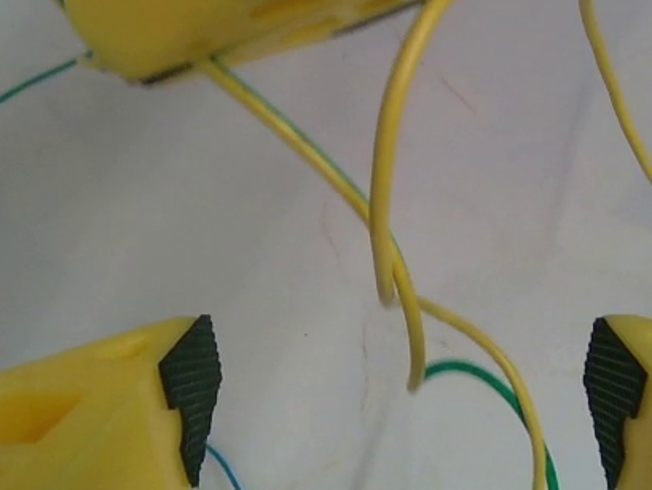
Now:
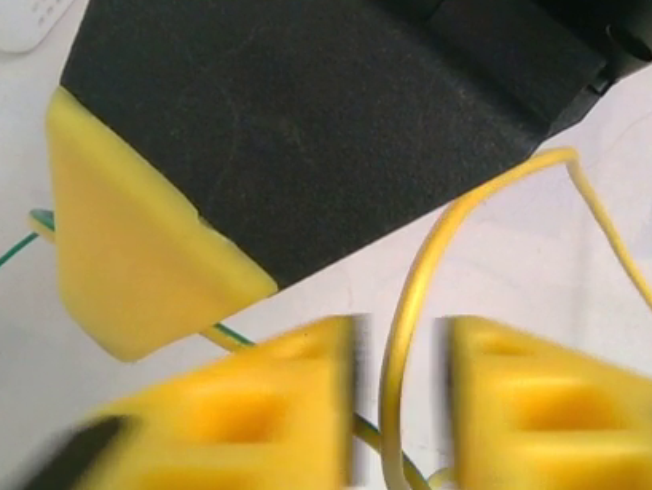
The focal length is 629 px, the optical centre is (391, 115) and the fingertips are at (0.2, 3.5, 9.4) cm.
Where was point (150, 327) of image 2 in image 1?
[157, 28]
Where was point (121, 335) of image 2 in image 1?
[128, 44]
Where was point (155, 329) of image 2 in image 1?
[162, 29]
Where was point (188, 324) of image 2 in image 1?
[196, 15]
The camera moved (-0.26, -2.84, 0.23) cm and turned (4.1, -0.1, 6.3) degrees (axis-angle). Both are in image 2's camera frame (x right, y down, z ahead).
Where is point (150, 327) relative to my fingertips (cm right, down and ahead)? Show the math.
Match in image 1: (157, 28)
Lens distortion: small
Corrected for the turn = (157, 28) rotated by (-4.1, 0.1, -6.3) degrees = (154, 99)
Disparity in y = 99 - 327 = -228 px
Pixels from centre = 99 - 115 = -16 px
Depth = (focal length * move down - pixels from centre * move ahead) / disparity = (629 * (-2.84) - (-16) * 0.23) / (-228) = (-1786.36 - (-3.68)) / (-228) = -1782.68 / (-228) = 7.8 cm
Right of the camera = (x - centre x) * depth / focal length = (150 - 391) * 7.8 / 629 = -3.0 cm
Down from the camera = (y - centre y) * depth / focal length = (327 - 115) * 7.8 / 629 = 2.6 cm
Offset = (right, down, depth) - fingertips = (-3.0, 2.6, 7.8) - (0.2, 3.5, 9.4) = (-3.2, -0.9, -1.6) cm
Between the fingers? maybe
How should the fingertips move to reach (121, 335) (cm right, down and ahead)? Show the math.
Match in image 1: (128, 44)
Lens distortion: small
Corrected for the turn = (128, 44) rotated by (-4.1, 0.1, -6.3) degrees = (127, 118)
Disparity in y = 118 - 335 = -217 px
Pixels from centre = 118 - 115 = 3 px
Depth = (focal length * move down - pixels from centre * move ahead) / disparity = (629 * (-2.84) - 3 * 0.23) / (-217) = (-1786.36 - 0.69) / (-217) = -1787.05 / (-217) = 8.2 cm
Right of the camera = (x - centre x) * depth / focal length = (121 - 391) * 8.2 / 629 = -3.5 cm
Down from the camera = (y - centre y) * depth / focal length = (335 - 115) * 8.2 / 629 = 2.9 cm
Offset = (right, down, depth) - fingertips = (-3.5, 2.9, 8.2) - (0.2, 3.5, 9.4) = (-3.7, -0.6, -1.2) cm
Between the fingers? maybe
